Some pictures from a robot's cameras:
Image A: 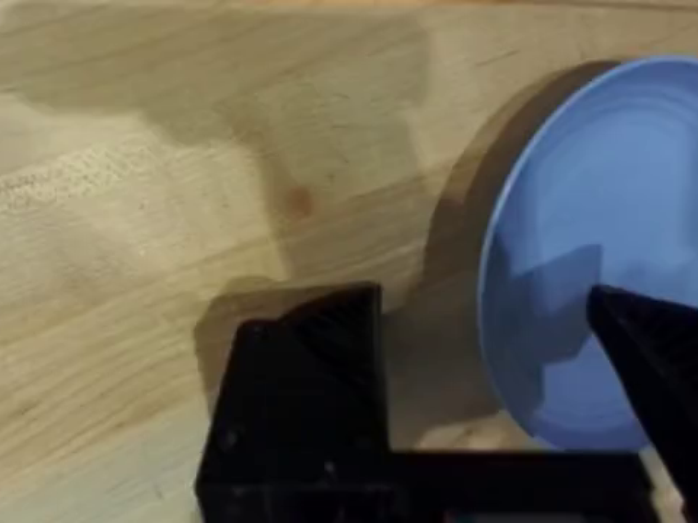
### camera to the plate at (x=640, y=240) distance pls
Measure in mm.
246 millimeters

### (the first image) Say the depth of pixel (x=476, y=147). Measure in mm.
213 millimeters

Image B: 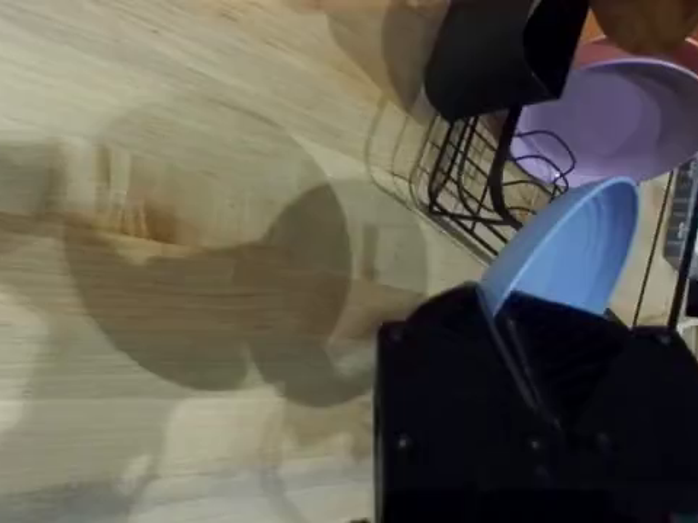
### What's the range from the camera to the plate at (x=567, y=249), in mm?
223 millimeters

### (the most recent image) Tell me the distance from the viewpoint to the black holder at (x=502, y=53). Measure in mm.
341 millimeters

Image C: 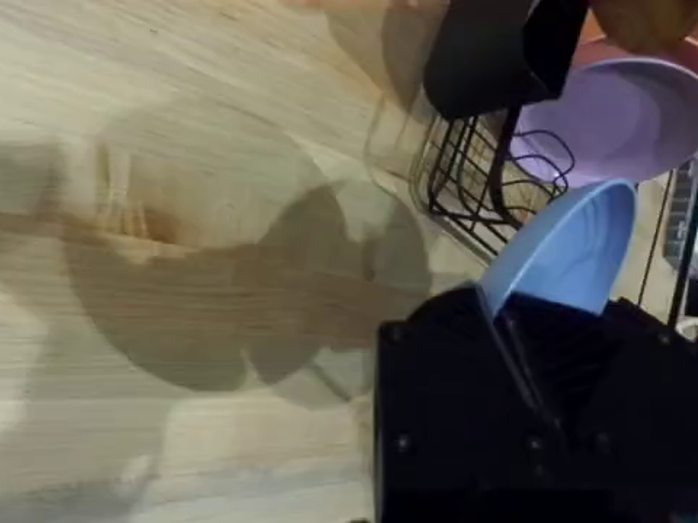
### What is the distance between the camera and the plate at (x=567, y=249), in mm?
223 millimeters

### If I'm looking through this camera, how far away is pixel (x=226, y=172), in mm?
343 millimeters

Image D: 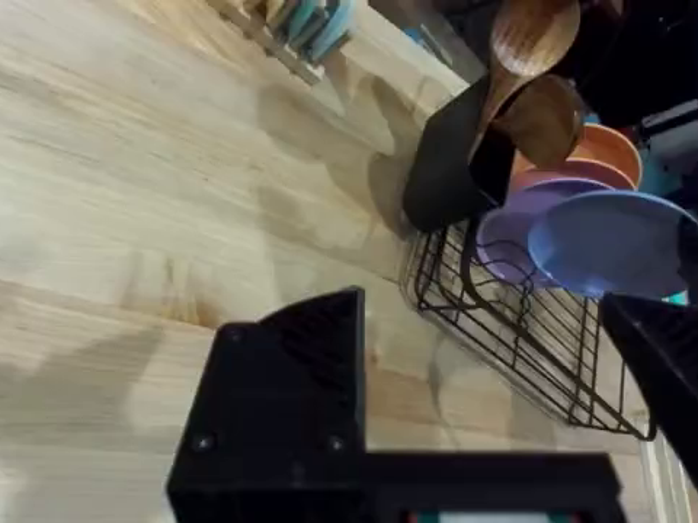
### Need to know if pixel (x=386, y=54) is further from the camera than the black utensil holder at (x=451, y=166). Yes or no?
yes

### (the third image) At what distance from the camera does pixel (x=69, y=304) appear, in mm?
288 millimeters

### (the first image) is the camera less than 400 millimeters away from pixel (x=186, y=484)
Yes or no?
yes

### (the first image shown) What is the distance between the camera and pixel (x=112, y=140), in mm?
171 millimeters

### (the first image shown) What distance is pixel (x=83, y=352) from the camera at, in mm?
179 millimeters

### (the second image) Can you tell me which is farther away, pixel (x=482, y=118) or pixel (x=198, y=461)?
pixel (x=482, y=118)

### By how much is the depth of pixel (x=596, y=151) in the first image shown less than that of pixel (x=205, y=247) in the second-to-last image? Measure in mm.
107 millimeters

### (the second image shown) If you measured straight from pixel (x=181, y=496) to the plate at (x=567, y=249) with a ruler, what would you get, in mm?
272 millimeters

